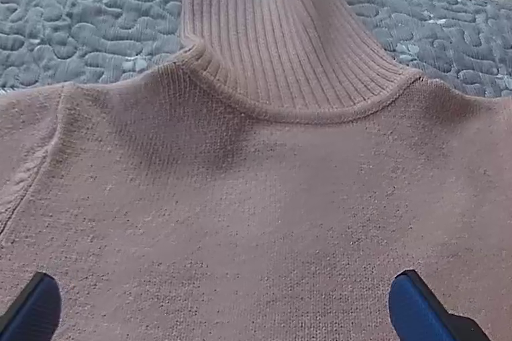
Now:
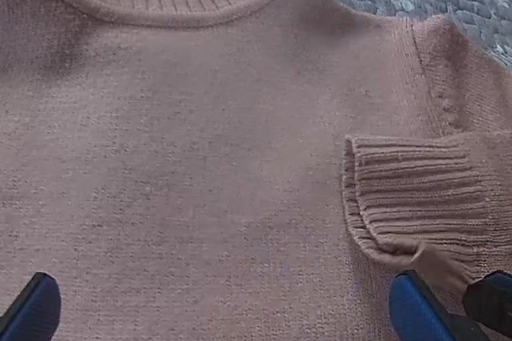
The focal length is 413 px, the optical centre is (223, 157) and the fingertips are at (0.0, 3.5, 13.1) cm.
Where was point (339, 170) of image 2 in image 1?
[468, 243]
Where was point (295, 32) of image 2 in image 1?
[422, 123]
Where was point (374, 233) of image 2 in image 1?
[499, 297]
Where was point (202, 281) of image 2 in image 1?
out of view
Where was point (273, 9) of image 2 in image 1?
[402, 103]
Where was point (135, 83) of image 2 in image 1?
[293, 176]
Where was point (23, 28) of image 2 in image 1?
[186, 126]
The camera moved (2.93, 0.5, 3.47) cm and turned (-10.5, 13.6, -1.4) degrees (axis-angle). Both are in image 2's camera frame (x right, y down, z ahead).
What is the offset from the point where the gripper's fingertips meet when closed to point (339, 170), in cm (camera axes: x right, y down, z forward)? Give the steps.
Same point in image 1: (468, 243)
Lens distortion: too large to triangulate
Estimated depth ≈ 20.5 cm
Right of the camera ≈ 5.9 cm
Down from the camera ≈ 0.7 cm
From the fingertips = (right, down, depth) − fingertips = (5.9, 0.7, 20.5) − (0.0, 3.5, 13.1) = (5.9, -2.8, 7.4) cm
Between the fingers? no
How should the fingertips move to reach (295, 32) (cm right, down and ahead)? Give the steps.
Same point in image 1: (422, 123)
Lens distortion: too large to triangulate
Estimated depth ≈ 23.8 cm
Right of the camera ≈ 4.3 cm
Down from the camera ≈ -7.5 cm
From the fingertips = (right, down, depth) − fingertips = (4.3, -7.5, 23.8) − (0.0, 3.5, 13.1) = (4.3, -11.0, 10.7) cm
Between the fingers? no
